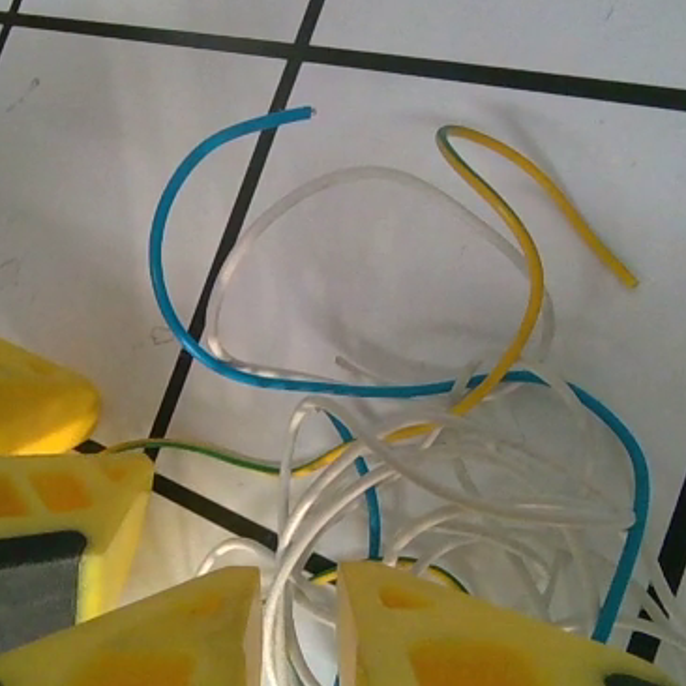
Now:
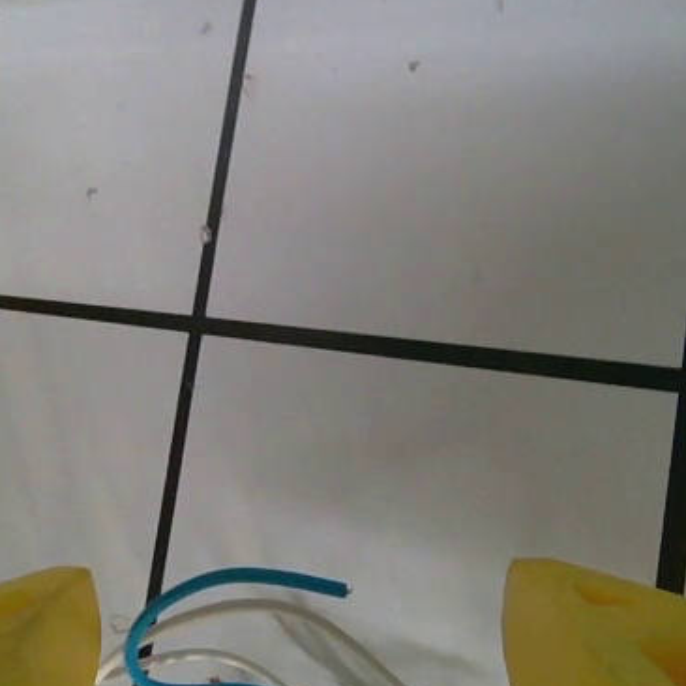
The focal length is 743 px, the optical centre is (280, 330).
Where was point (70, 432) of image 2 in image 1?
[137, 152]
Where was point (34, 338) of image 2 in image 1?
[112, 62]
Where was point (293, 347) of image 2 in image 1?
[399, 76]
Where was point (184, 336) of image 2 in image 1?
[281, 63]
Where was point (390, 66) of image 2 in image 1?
out of view
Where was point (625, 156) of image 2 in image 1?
out of view
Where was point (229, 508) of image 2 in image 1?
[301, 227]
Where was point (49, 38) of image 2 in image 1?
out of view
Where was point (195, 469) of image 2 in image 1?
[271, 189]
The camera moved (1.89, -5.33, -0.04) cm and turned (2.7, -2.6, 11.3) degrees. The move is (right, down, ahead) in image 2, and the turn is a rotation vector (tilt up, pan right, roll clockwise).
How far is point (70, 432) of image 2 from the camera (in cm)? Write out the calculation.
In image 1: (137, 152)
Lens distortion: small
Without the rotation = (137, 152) rotated by (-2.7, 2.6, -11.3) degrees = (145, 217)
Parallax in y = 217 − 432 = -215 px
Pixels from centre = 217 − 330 = -113 px
Depth = (focal length × move down − pixels from centre × move ahead) ÷ parallax = (743 × (-5.33) − (-113) × (-0.04)) ÷ (-215) = (-3960.19 − 4.52) ÷ (-215) = -3964.71 ÷ (-215) = 18.4 cm
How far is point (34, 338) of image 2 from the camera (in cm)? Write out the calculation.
In image 1: (112, 62)
Lens distortion: small
Without the rotation = (112, 62) rotated by (-2.7, 2.6, -11.3) degrees = (105, 137)
Parallax in y = 137 − 338 = -201 px
Pixels from centre = 137 − 330 = -193 px
Depth = (focal length × move down − pixels from centre × move ahead) ÷ parallax = (743 × (-5.33) − (-193) × (-0.04)) ÷ (-201) = (-3960.19 − 7.72) ÷ (-201) = -3967.91 ÷ (-201) = 19.7 cm
